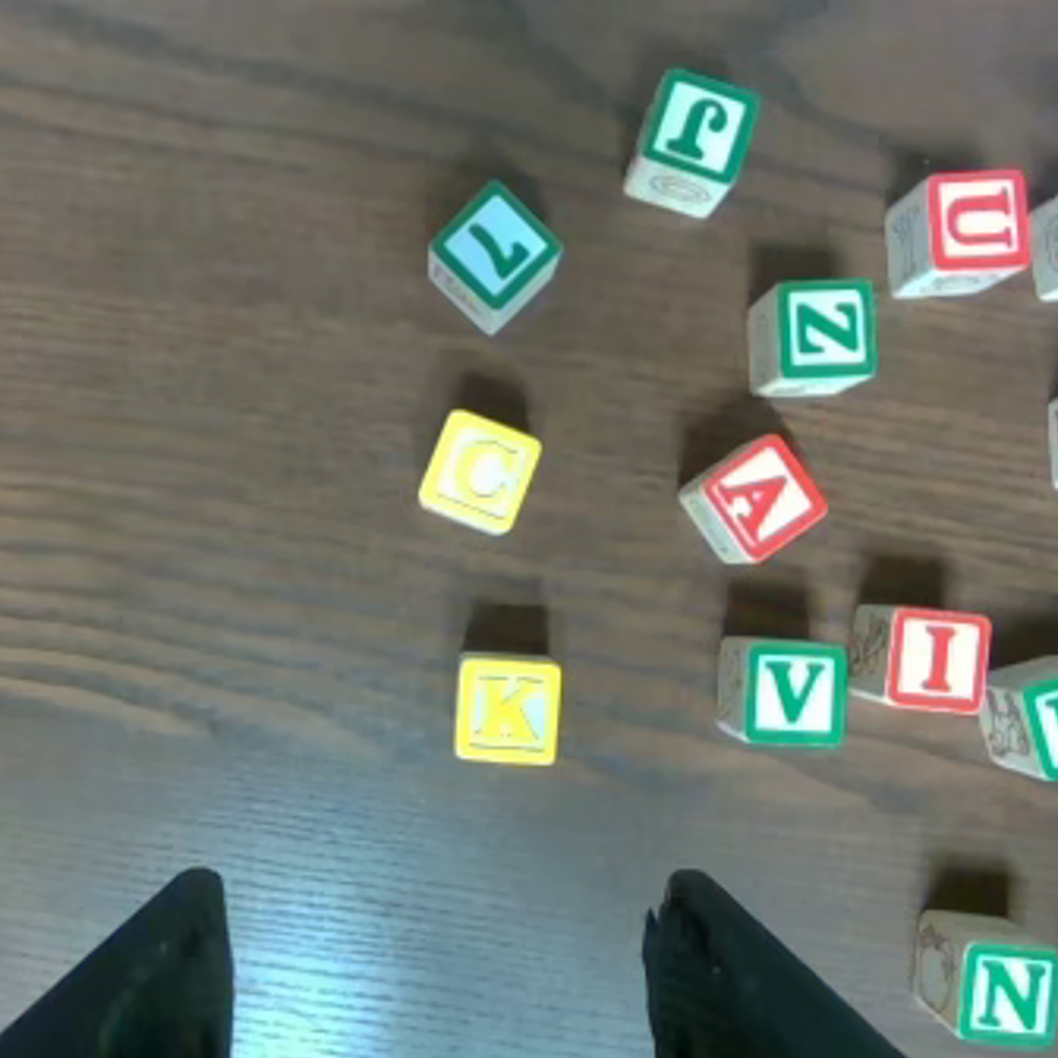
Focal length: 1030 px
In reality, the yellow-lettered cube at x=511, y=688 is 3 centimetres wide.
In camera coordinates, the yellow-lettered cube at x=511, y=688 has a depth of 31 centimetres.
